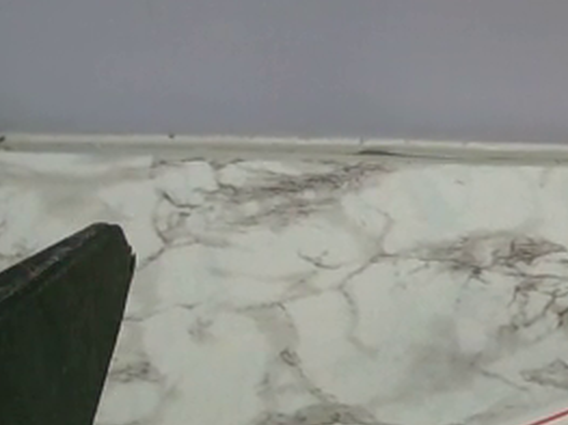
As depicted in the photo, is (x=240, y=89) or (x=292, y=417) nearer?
(x=292, y=417)

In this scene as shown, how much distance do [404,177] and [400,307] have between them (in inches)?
4.16

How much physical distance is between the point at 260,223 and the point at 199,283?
0.196ft

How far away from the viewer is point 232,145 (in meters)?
0.646

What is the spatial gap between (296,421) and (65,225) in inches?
8.55

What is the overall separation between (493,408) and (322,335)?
4.60 inches

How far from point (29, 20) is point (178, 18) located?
0.099 m

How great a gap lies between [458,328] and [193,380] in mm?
170

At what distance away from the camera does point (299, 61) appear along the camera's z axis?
0.578 m

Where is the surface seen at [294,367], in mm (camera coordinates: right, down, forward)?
(8, 96, 545)

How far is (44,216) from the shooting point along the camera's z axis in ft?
2.044

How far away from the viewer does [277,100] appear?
617 millimetres

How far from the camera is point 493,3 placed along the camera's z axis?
512mm

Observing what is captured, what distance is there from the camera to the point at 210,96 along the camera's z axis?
2.033 ft

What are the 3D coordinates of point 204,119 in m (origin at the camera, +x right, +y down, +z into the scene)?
(-0.058, -0.070, 0.642)

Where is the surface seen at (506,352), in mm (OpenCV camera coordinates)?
(142, 90, 536)

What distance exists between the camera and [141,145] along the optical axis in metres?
0.652

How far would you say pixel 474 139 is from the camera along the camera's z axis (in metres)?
0.631

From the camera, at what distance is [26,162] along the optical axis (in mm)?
652
